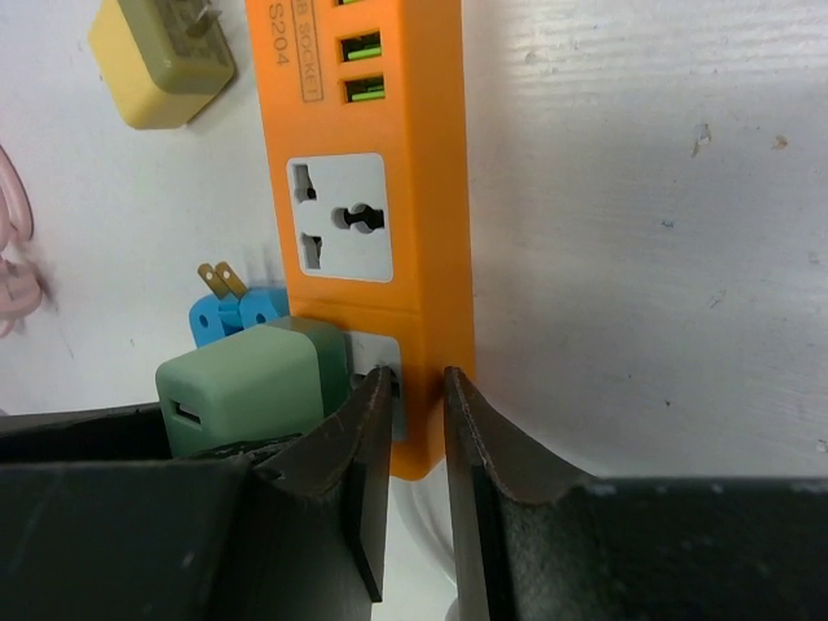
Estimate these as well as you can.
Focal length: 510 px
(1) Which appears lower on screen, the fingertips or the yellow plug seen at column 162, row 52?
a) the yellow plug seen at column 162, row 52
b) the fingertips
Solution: b) the fingertips
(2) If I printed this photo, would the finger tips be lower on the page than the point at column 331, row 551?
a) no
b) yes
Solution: a) no
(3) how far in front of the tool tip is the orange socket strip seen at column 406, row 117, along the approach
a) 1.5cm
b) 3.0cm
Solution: b) 3.0cm
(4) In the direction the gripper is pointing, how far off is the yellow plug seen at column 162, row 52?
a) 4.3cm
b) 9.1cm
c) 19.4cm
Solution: b) 9.1cm
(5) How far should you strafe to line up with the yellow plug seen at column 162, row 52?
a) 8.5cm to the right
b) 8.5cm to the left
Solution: b) 8.5cm to the left
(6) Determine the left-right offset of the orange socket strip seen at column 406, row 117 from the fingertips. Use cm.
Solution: 0.3cm to the left
